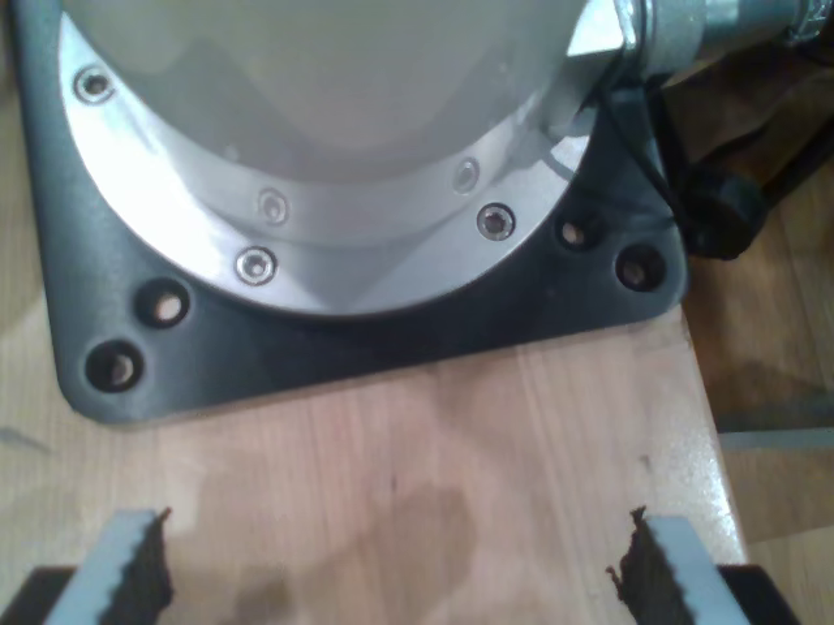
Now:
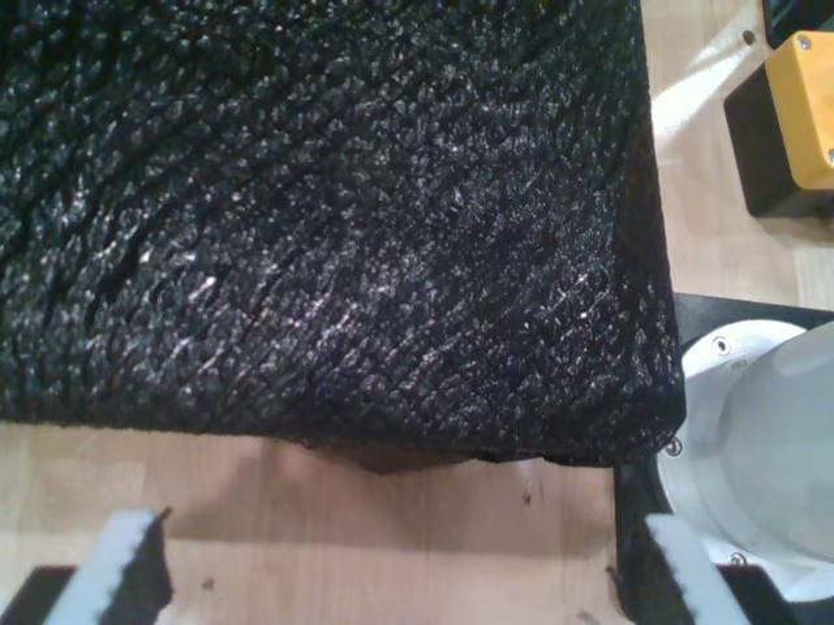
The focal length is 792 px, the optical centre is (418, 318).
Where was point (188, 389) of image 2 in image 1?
out of view
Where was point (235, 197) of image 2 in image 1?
out of view
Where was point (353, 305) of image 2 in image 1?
out of view
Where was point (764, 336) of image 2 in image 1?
out of view
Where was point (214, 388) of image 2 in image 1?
out of view
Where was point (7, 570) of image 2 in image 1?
out of view
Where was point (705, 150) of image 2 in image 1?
out of view
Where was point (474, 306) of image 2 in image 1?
out of view
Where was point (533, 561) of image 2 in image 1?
out of view
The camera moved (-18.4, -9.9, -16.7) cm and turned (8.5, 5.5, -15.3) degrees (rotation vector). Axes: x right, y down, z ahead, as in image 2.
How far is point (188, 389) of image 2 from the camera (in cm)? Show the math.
Same point in image 1: out of view, so can't triangulate
Depth by eye ~ 22.5 cm
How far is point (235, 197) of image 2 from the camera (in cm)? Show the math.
Same point in image 1: out of view, so can't triangulate
Depth by eye ~ 24.3 cm
